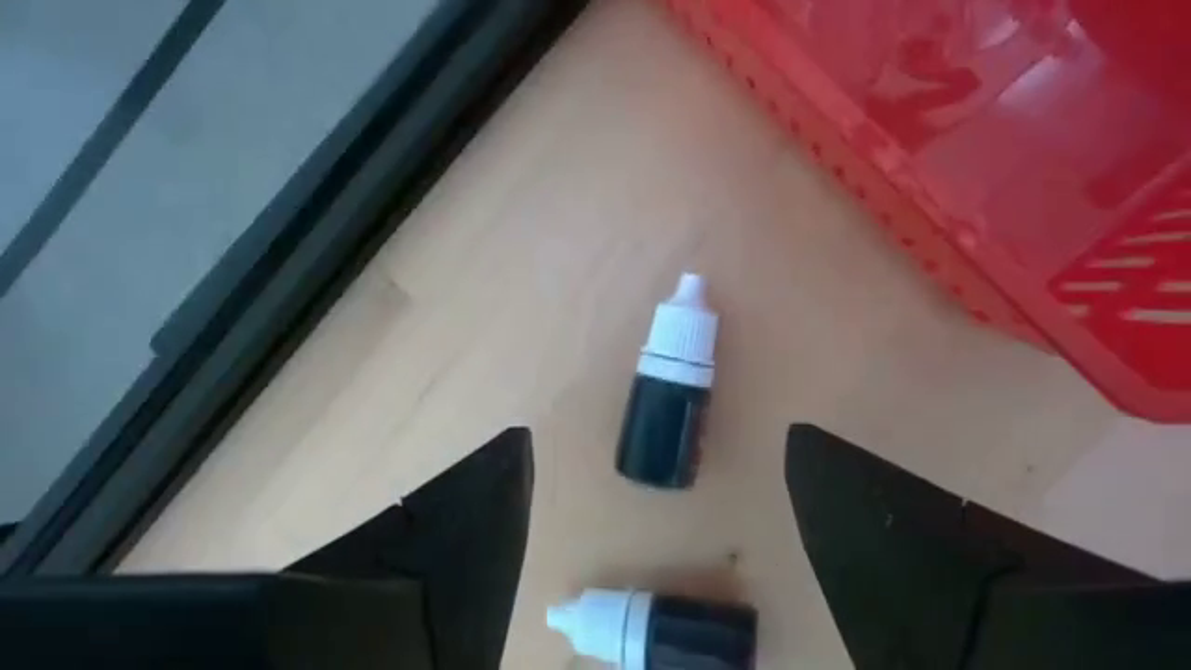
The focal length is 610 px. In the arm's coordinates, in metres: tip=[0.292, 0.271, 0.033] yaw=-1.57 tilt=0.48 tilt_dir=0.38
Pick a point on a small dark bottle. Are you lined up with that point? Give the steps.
Small dark bottle: pixel (676, 363)
Where the gripper would land: (667, 438)
Gap right in the image ≈ 0.002 m
Gap up in the image ≈ 0.016 m
Image right, in the arm's axes = (cos(yaw), sin(yaw)) = (cos(-1.57), sin(-1.57)) = (0.001, -1.000)
Image up, in the arm's axes = (-sin(yaw), cos(yaw)) = (1.000, 0.001)
Move = gap right * image right + gap up * image up = 0.002 * (0.001, -1.000) + 0.016 * (1.000, 0.001) = (0.016, -0.002) m
Goal = tip + move = (0.292, 0.271) + (0.016, -0.002) = (0.308, 0.269) m
Length of the move = sqrt(0.016^2 + (-0.002)^2) = 0.016 m
Lined up (within 0.02 m)? 0.016 < 0.02, so yes
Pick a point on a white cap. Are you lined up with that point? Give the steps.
White cap: pixel (602, 620)
Where the gripper would land: (667, 438)
Gap right in the image ≈ -0.015 m
Gap up in the image ≈ -0.040 m
Image right, in the arm's axes = (cos(yaw), sin(yaw)) = (cos(-1.57), sin(-1.57)) = (0.001, -1.000)
Image up, in the arm's axes = (-sin(yaw), cos(yaw)) = (1.000, 0.001)
Move = gap right * image right + gap up * image up = -0.015 * (0.001, -1.000) + (-0.040) * (1.000, 0.001) = (-0.040, 0.015) m
Goal = tip + move = (0.292, 0.271) + (-0.040, 0.015) = (0.252, 0.286) m
Length of the move = sqrt((-0.040)^2 + 0.015^2) = 0.043 m
Lined up (within 0.02 m)? 0.043 >= 0.02, so no
